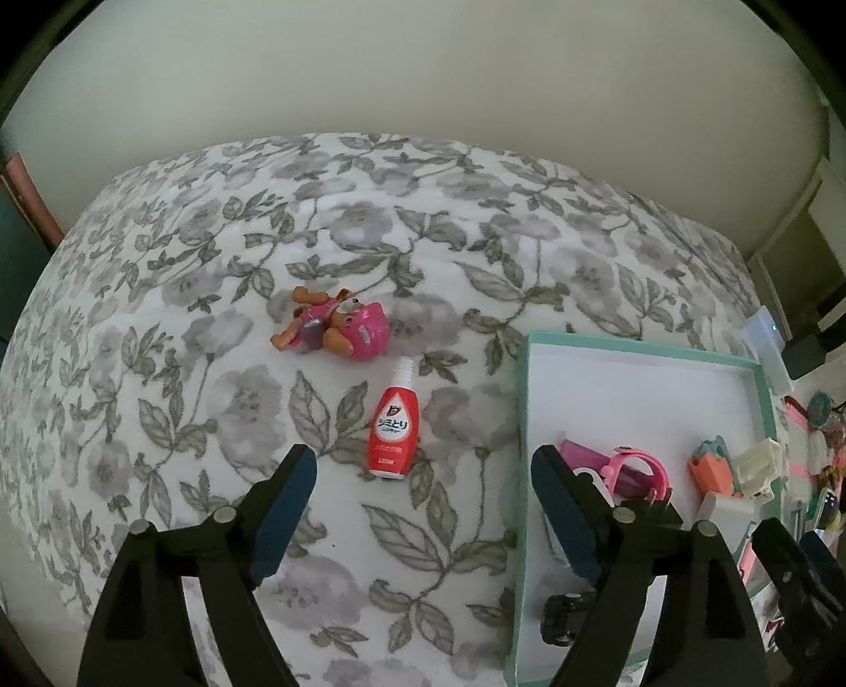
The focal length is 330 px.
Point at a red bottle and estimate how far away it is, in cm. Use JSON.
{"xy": [395, 428], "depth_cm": 17.9}
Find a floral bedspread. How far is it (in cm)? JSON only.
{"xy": [148, 397], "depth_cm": 19.7}
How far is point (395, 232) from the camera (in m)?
0.257
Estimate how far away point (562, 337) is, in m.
0.196
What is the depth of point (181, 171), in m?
0.340
